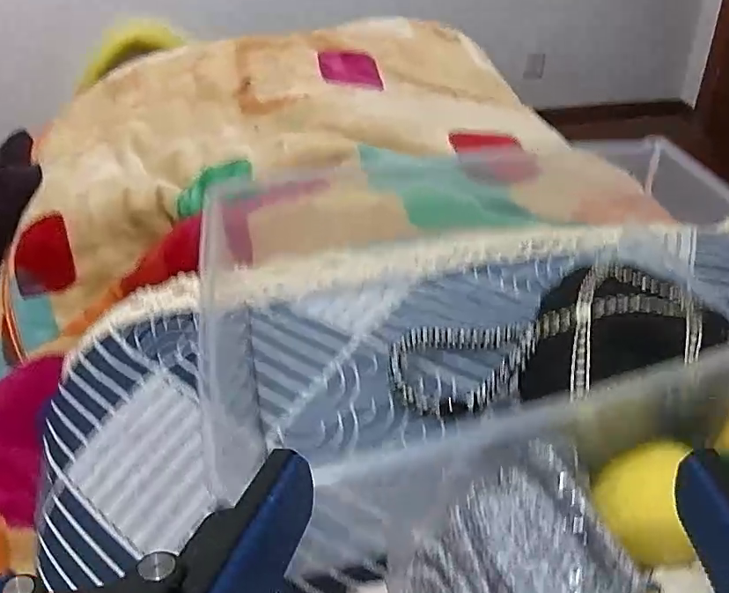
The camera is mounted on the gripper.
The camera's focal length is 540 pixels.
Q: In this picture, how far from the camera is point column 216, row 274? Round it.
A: around 20 centimeters
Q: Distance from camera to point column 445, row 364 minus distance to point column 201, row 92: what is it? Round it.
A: around -40 centimeters
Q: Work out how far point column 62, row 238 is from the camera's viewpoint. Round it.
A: around 52 centimeters
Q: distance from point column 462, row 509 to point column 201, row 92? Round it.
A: around 64 centimeters
